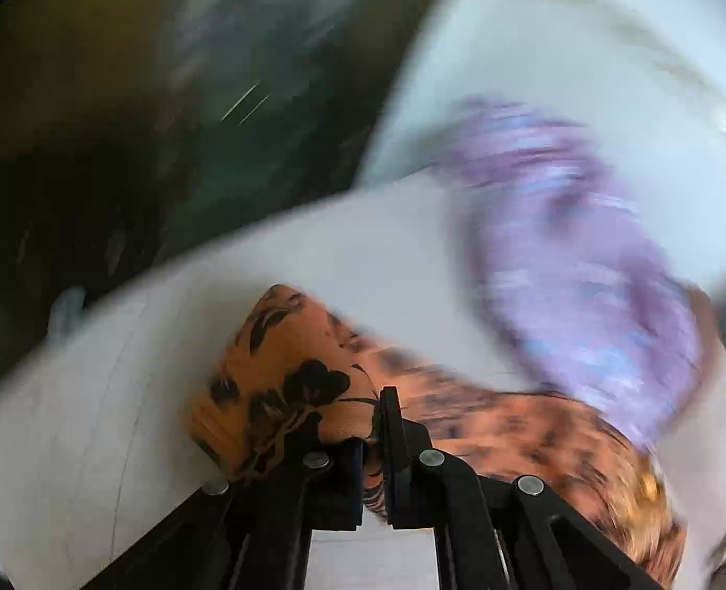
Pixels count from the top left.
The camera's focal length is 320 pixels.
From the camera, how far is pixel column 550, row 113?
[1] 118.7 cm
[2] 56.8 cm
2
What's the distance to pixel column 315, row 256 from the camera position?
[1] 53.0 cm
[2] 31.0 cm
2
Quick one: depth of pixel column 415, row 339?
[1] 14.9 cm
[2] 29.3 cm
2
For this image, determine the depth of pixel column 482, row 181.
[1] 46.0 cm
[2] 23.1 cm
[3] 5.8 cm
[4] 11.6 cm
1
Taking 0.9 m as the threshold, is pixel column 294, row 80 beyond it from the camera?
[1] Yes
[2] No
2
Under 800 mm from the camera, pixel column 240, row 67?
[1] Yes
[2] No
1
